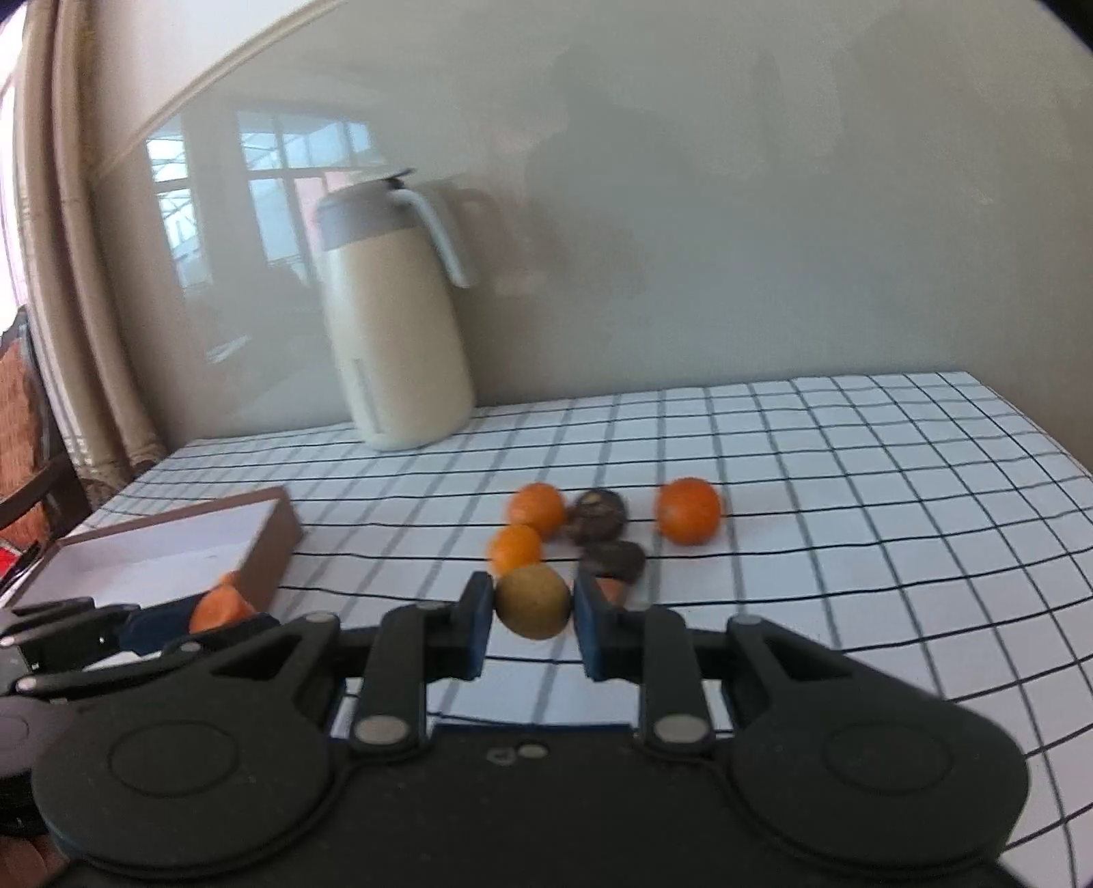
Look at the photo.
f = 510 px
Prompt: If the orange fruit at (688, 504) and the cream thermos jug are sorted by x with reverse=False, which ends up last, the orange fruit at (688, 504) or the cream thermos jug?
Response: the orange fruit

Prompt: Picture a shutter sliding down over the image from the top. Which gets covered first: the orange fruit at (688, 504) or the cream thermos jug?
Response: the cream thermos jug

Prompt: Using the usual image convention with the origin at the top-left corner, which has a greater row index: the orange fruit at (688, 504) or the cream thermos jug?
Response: the orange fruit

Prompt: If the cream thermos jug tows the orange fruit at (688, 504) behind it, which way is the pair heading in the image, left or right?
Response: left

